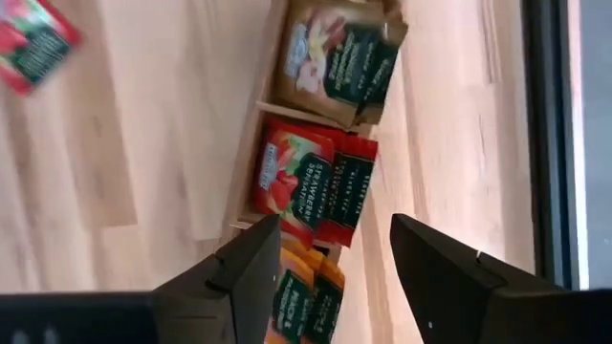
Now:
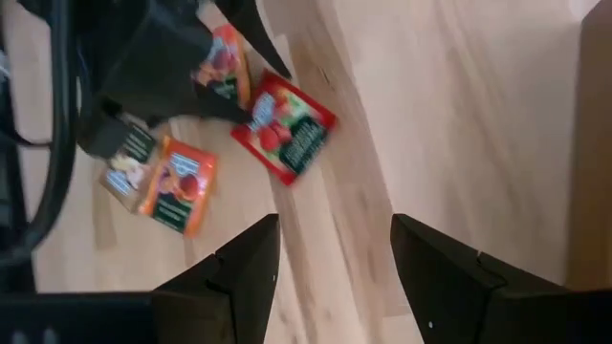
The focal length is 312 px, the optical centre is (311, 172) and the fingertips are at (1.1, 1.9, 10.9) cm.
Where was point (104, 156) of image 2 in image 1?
out of view
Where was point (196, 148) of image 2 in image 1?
out of view
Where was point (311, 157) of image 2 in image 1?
[49, 69]
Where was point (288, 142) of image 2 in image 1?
[22, 49]
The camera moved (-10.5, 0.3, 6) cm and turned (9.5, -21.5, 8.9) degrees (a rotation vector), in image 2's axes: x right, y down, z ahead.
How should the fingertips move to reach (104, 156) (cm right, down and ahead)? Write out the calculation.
Same point in image 1: out of view, so can't triangulate
Estimated depth ≈ 19.5 cm
Right of the camera ≈ -13.1 cm
Down from the camera ≈ -1.0 cm
Offset = (right, down, depth) − fingertips = (-13.1, -1.0, 19.5) − (1.1, 1.9, 10.9) = (-14.2, -2.9, 8.6) cm
If I closed now, would that point be between the fingertips? no
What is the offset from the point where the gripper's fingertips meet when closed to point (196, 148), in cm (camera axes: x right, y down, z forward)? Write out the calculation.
Same point in image 1: out of view, so can't triangulate
Estimated depth ≈ 27.7 cm
Right of the camera = (x − centre x) × depth / focal length = (196 − 311) × 27.7 / 312 = -10.2 cm
Down from the camera = (y − centre y) × depth / focal length = (148 − 172) × 27.7 / 312 = -2.1 cm
Offset = (right, down, depth) − fingertips = (-10.2, -2.1, 27.7) − (1.1, 1.9, 10.9) = (-11.3, -4.0, 16.8) cm
If I closed now, would that point be between the fingertips? no
